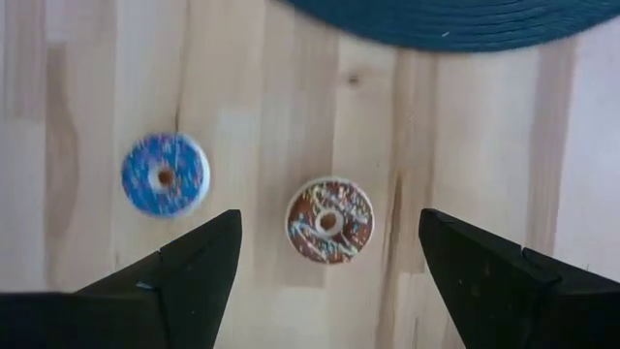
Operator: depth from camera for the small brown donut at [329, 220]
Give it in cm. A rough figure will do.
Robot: 18 cm
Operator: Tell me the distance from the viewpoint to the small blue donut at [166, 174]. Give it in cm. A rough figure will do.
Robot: 17 cm
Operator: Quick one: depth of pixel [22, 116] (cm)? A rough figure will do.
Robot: 19 cm
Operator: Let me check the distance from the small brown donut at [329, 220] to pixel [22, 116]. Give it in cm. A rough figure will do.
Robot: 20 cm
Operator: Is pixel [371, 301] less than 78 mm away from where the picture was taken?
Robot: Nope
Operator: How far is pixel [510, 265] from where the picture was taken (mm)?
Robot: 71 mm
